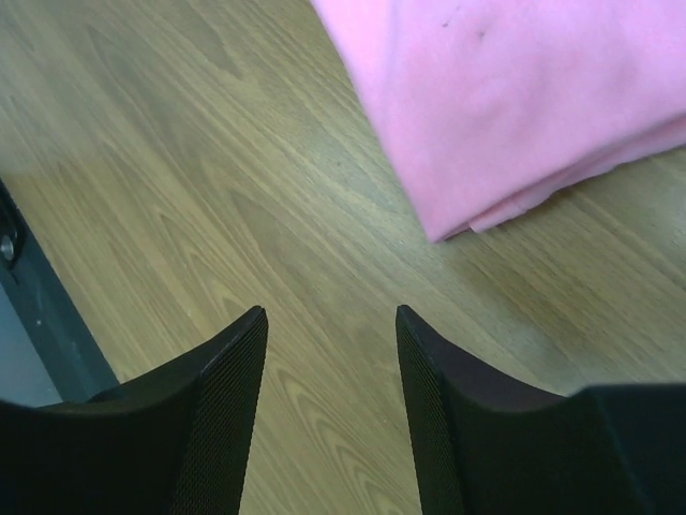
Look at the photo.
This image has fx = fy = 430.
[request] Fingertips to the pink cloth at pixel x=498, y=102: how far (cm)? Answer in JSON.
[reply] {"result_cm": 9.6}
